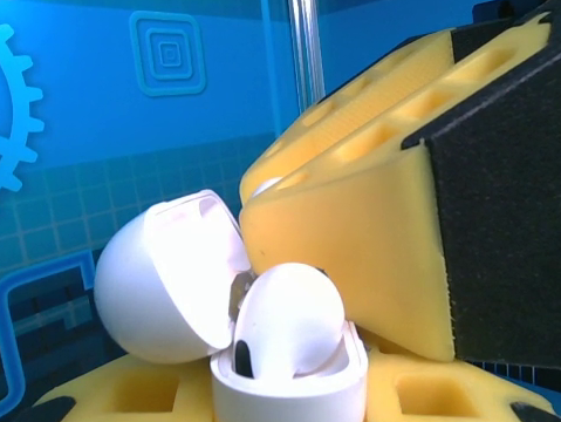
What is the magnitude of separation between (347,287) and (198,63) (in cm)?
65.6

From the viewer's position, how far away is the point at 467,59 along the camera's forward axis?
77mm

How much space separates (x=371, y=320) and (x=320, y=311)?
1.3 cm

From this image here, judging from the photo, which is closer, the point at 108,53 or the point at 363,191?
the point at 363,191

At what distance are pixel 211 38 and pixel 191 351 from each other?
0.688 metres

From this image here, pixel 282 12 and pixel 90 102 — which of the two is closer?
pixel 90 102

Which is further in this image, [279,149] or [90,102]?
[90,102]

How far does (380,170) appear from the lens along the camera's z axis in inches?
2.45

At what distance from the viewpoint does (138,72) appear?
0.604m

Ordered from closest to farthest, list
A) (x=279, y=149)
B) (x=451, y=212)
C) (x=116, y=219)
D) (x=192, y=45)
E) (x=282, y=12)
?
(x=451, y=212) → (x=279, y=149) → (x=116, y=219) → (x=192, y=45) → (x=282, y=12)

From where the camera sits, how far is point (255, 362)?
6.1 centimetres

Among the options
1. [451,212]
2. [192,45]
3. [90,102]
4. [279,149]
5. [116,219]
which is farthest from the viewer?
[192,45]

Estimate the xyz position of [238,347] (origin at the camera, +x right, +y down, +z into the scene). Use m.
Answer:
(-0.006, 0.018, 0.063)

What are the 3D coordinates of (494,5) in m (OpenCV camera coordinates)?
(0.055, -0.053, 0.113)

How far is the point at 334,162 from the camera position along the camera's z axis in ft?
0.257

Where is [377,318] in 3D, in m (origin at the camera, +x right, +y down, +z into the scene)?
(0.015, 0.017, 0.072)

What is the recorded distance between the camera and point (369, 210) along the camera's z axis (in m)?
0.065

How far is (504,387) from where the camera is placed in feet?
0.224

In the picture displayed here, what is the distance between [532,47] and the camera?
6.5 cm

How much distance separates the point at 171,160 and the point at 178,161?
12 mm

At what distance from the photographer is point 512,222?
0.063 m

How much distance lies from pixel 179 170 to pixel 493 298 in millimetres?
627

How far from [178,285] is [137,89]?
597 millimetres
